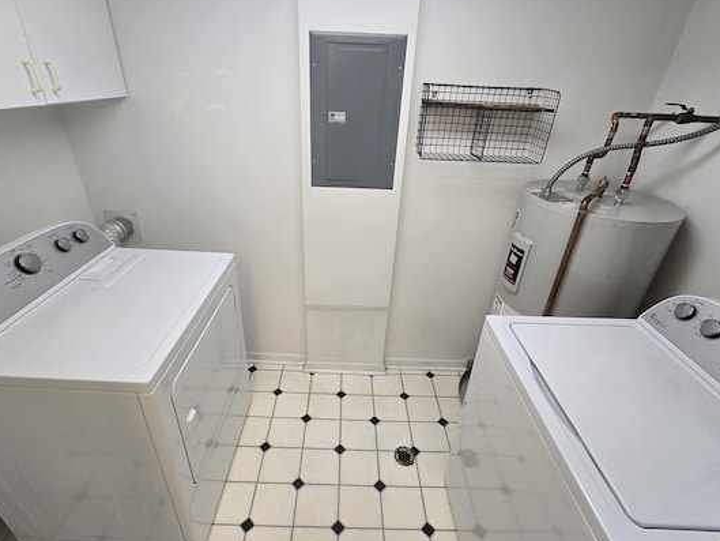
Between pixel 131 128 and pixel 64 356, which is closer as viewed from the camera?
pixel 64 356

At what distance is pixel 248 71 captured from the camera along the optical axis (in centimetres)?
162

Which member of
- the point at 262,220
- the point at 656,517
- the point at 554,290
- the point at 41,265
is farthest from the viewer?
the point at 262,220

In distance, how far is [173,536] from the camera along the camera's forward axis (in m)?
1.35

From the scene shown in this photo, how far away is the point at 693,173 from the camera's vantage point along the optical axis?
153 cm

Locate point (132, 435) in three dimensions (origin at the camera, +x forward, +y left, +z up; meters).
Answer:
(1.06, 0.68, -0.49)

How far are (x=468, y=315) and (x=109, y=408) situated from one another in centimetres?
190

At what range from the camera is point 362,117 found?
1.66 metres

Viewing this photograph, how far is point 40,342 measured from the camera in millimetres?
1067

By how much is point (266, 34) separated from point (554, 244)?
60.2 inches

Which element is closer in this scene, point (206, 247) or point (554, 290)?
point (554, 290)

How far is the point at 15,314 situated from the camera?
114 cm

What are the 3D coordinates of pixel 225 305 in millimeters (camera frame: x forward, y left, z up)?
(1603, 607, -157)

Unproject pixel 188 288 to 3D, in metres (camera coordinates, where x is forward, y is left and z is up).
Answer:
(1.39, 0.67, -0.07)

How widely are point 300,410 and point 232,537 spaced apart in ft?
2.29

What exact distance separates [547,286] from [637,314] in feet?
1.63

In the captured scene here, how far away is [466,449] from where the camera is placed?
59.1 inches

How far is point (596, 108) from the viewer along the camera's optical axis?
1.75 m

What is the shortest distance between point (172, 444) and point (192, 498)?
13.9 inches

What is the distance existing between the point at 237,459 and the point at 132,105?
5.98 feet

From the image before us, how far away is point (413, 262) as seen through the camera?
2.12 metres

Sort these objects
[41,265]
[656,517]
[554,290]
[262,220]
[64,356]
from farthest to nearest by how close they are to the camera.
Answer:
[262,220]
[554,290]
[41,265]
[64,356]
[656,517]

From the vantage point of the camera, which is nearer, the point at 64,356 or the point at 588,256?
the point at 64,356
